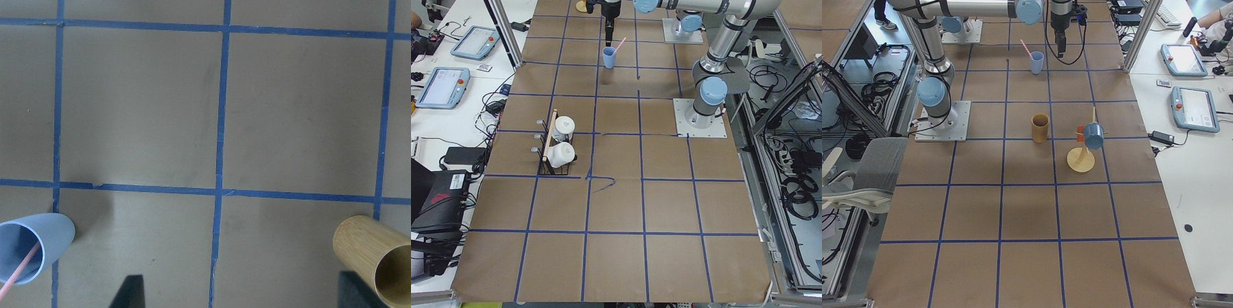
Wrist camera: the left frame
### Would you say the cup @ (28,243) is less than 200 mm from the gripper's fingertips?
no

